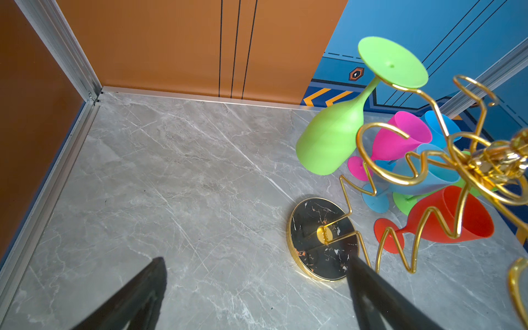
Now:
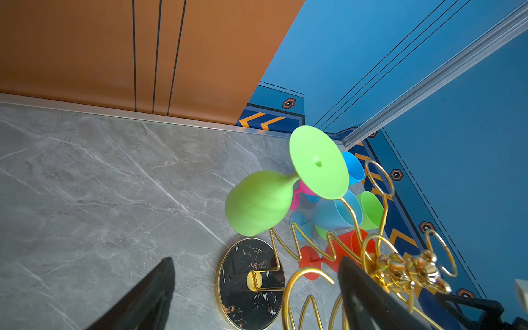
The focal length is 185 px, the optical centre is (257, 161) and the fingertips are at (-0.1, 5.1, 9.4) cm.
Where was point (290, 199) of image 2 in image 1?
[361, 120]
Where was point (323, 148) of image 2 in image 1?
[397, 55]
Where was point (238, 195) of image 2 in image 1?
[307, 128]
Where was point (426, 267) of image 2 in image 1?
out of view
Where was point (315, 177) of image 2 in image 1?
[388, 71]
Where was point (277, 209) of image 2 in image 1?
[348, 131]
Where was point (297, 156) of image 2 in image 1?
[370, 59]
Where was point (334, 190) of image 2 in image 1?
[411, 82]
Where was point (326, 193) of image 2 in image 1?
[404, 83]
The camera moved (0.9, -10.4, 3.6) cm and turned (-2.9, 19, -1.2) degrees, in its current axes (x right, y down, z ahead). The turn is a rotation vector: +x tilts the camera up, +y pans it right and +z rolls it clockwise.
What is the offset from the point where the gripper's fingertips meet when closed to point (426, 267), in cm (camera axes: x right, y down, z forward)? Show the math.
In image 1: out of view, so can't triangulate
Estimated depth ≈ 14.9 cm
Right of the camera ≈ 13.6 cm
Down from the camera ≈ 8.0 cm
From the fingertips = (right, down, depth) - fingertips = (13.6, 8.0, 14.9) - (-0.1, 5.1, 9.4) = (13.7, 2.9, 5.5) cm
If I closed now, would that point be between the fingertips? no
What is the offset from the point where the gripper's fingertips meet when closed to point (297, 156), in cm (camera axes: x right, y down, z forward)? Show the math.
In image 1: (370, 59)
Lens distortion: small
Without the rotation = (370, 59) rotated by (2.9, -19, 1.2) degrees = (301, 62)
Shift in y = 62 - 156 = -94 px
Pixels from centre = 62 - 161 = -99 px
Depth = (focal length · move down - pixels from centre · move ahead) / shift = (185 · (-10.4) - (-99) · 3.6) / (-94) = (-1924 - (-356.4)) / (-94) = -1567.6 / (-94) = 16.7 cm
Right of the camera = (x - centre x) · depth / focal length = (297 - 257) · 16.7 / 185 = 3.6 cm
Down from the camera = (y - centre y) · depth / focal length = (156 - 161) · 16.7 / 185 = -0.5 cm
From the fingertips = (right, down, depth) - fingertips = (3.6, -0.5, 16.7) - (-0.1, 5.1, 9.4) = (3.7, -5.6, 7.3) cm
If I closed now, would that point be between the fingertips? no
